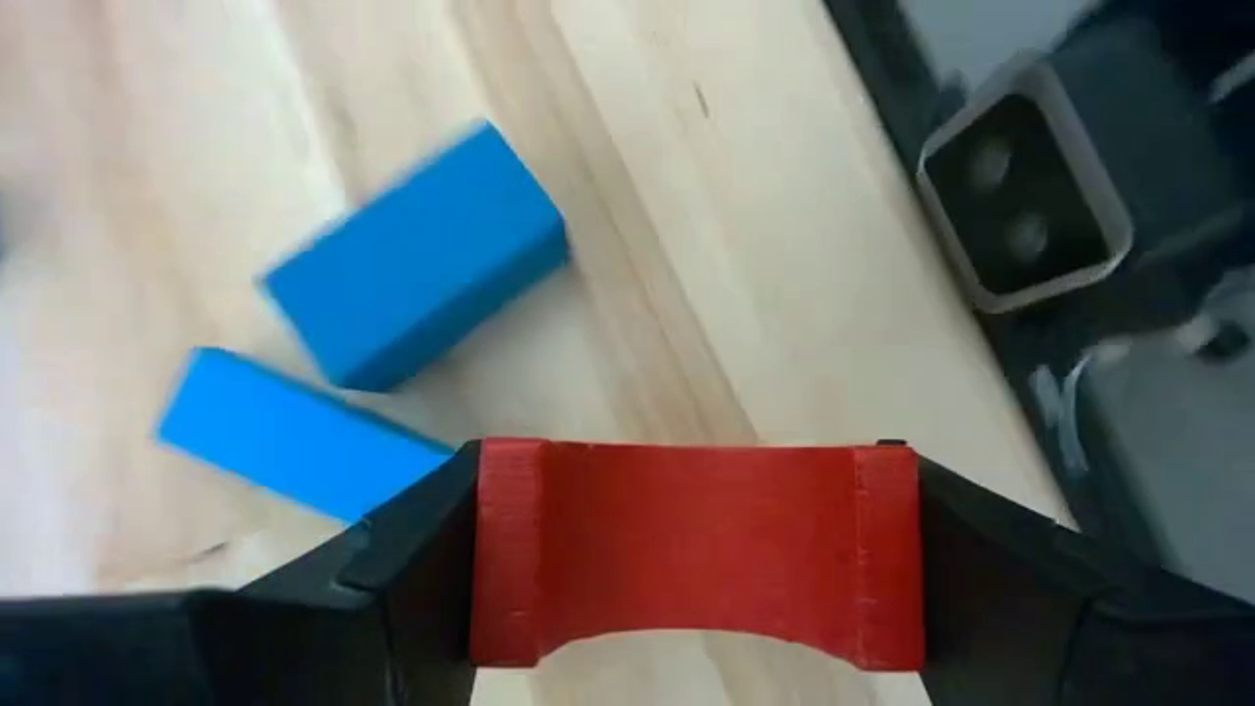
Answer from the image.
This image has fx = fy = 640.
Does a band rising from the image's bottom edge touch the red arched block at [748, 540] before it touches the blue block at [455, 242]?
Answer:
Yes.
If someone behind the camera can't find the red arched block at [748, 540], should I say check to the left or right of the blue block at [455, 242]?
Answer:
Right.
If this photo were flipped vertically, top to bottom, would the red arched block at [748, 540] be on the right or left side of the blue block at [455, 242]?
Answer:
Right.
